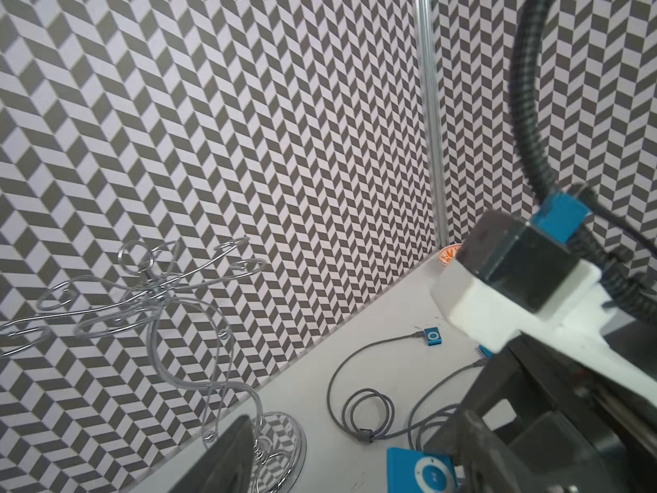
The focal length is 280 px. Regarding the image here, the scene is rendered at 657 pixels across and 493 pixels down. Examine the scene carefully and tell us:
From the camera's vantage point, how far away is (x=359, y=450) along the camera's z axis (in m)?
0.403

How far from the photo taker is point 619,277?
0.351 ft

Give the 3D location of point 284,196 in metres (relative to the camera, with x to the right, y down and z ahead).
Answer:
(-0.084, -0.090, 0.574)

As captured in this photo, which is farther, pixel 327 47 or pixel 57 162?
pixel 327 47

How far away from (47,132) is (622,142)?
36.61 inches

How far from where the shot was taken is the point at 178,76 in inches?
17.54

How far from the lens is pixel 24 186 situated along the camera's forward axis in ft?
1.224

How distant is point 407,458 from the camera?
154 millimetres

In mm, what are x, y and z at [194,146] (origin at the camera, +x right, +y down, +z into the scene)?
(-214, -148, 471)

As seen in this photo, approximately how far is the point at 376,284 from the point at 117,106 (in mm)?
618

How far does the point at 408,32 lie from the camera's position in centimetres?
68.4

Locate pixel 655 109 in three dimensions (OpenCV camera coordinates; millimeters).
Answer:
(576, -228, 469)

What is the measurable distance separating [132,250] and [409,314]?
55.0 centimetres

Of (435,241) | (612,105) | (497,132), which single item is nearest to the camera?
(612,105)

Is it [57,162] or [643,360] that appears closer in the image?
[643,360]

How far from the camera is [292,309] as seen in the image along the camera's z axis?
0.623 metres

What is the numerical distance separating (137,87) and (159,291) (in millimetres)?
291

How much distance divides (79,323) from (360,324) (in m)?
0.508

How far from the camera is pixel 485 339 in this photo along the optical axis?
4.03 inches

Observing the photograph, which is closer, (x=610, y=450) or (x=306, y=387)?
(x=610, y=450)

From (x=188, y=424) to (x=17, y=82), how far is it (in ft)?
1.744

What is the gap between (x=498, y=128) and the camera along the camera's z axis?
674mm

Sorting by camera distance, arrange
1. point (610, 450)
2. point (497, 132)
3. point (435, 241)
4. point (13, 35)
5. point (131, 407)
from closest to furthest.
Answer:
point (610, 450) → point (13, 35) → point (131, 407) → point (497, 132) → point (435, 241)
